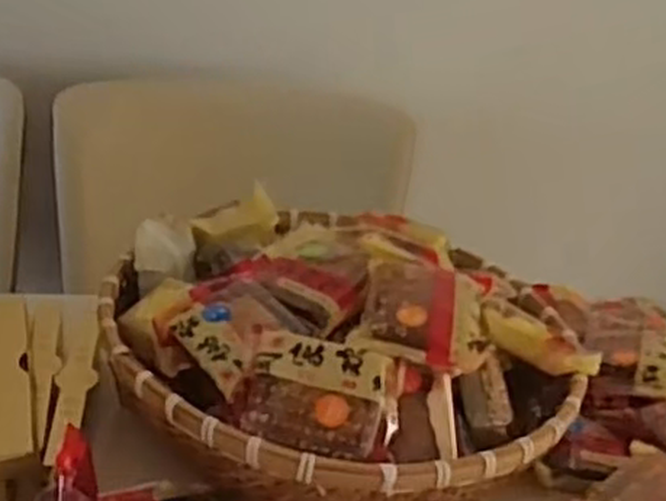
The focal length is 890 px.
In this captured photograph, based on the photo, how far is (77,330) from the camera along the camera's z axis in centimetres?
71.3

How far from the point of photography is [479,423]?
1.970ft

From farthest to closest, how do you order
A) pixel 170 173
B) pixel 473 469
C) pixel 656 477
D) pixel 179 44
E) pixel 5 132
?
1. pixel 179 44
2. pixel 170 173
3. pixel 5 132
4. pixel 656 477
5. pixel 473 469

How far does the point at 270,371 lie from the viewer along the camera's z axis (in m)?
0.56

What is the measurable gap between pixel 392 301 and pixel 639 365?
24.9 cm

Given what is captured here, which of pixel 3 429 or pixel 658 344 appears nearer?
pixel 3 429

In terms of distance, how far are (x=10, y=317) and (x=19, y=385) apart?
0.296 ft

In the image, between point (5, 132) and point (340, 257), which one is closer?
point (340, 257)

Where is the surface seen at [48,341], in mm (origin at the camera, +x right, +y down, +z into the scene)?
(-219, 70, 673)

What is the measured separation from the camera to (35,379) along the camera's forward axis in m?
0.63

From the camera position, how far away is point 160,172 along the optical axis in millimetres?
1124

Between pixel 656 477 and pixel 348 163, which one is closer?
pixel 656 477

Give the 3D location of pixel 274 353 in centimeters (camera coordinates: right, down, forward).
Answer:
(-3.7, 6.6, 56.7)

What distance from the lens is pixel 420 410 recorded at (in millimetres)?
578

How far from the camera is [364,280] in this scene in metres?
0.64

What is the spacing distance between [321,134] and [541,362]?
2.083ft

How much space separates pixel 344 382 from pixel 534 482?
0.678 feet

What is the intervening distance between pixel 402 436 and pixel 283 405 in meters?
0.08

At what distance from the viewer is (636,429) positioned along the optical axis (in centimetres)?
70.4

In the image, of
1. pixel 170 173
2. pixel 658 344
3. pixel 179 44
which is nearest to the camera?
pixel 658 344

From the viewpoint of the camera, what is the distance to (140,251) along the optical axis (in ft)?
2.25

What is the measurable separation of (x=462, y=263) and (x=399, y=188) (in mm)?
354

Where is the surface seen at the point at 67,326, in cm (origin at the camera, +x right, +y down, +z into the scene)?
(-21.6, 6.1, 71.2)
